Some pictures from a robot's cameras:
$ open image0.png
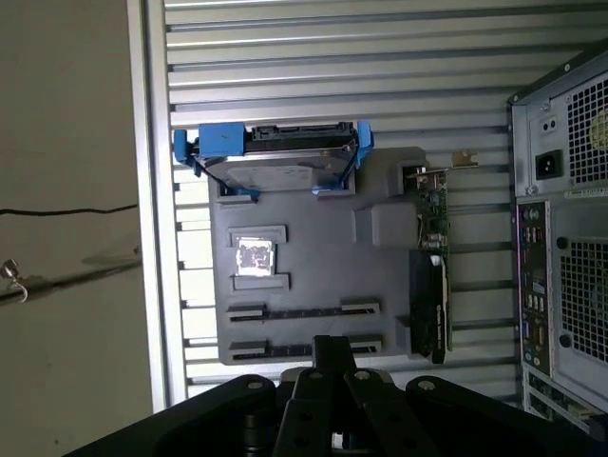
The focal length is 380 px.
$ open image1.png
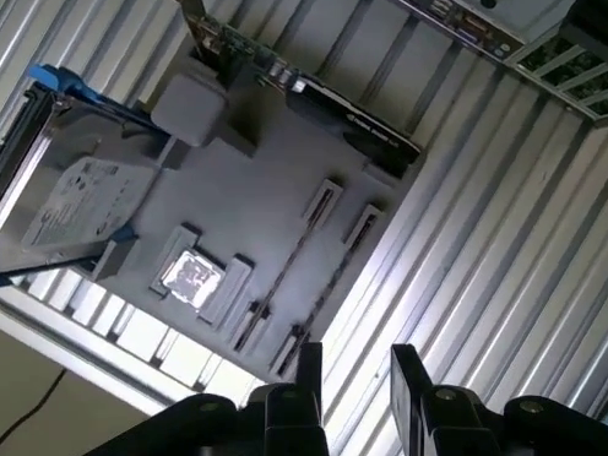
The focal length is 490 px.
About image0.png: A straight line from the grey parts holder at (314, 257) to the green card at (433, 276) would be 12cm long.
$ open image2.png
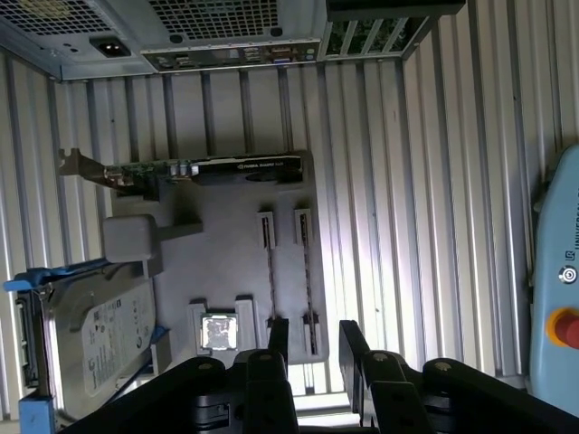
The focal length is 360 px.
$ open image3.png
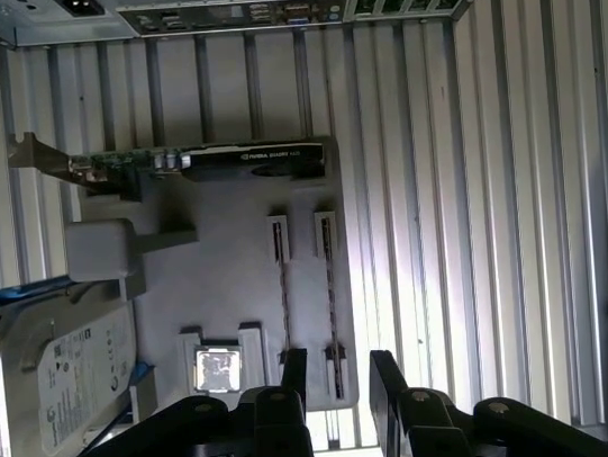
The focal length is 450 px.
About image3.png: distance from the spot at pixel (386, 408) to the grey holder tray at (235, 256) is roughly 24cm
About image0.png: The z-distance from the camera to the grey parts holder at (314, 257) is 37cm.
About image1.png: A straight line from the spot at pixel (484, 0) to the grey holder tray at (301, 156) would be 16cm long.
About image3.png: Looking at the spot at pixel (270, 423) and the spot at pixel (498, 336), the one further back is the spot at pixel (498, 336).
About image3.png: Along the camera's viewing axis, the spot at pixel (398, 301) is 36cm out.
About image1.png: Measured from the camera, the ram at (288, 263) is 37cm away.
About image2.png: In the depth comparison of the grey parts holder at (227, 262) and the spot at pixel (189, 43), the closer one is the spot at pixel (189, 43).
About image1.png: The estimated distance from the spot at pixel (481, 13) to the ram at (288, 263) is 22cm.
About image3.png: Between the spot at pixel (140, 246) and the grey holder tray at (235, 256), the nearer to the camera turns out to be the spot at pixel (140, 246).
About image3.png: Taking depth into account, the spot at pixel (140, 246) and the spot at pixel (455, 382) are 27cm apart.
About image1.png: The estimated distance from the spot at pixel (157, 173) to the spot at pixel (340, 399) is 22cm.
